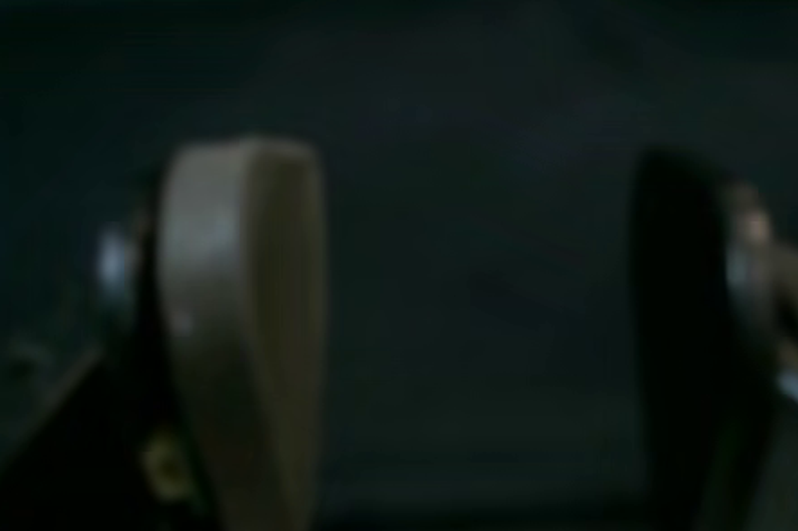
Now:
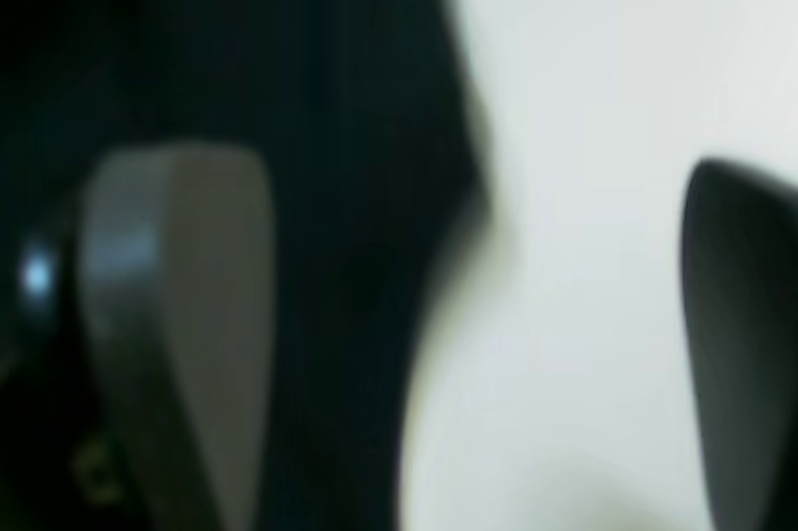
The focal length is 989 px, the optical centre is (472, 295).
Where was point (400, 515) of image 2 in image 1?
out of view
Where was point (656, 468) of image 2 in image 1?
out of view
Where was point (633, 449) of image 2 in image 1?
out of view
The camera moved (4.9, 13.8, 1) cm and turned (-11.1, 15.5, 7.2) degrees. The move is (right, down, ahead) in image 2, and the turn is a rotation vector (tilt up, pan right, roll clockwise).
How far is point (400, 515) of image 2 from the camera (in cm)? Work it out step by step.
Same point in image 1: out of view, so can't triangulate
Estimated depth ≈ 19.3 cm
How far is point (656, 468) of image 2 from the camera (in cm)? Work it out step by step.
Same point in image 1: out of view, so can't triangulate
Estimated depth ≈ 21.1 cm
